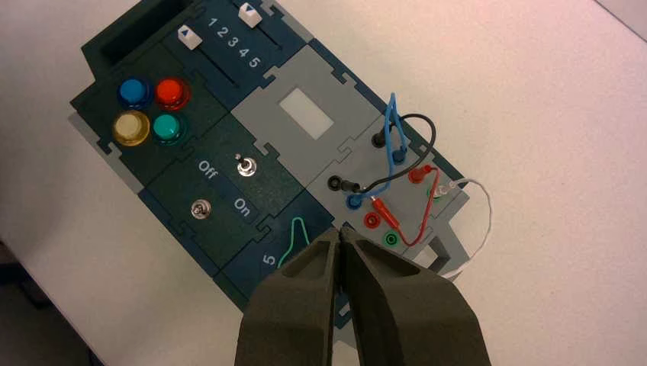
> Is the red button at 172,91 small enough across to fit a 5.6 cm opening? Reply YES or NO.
YES
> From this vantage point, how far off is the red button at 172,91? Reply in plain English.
Estimated at 28.4 cm.
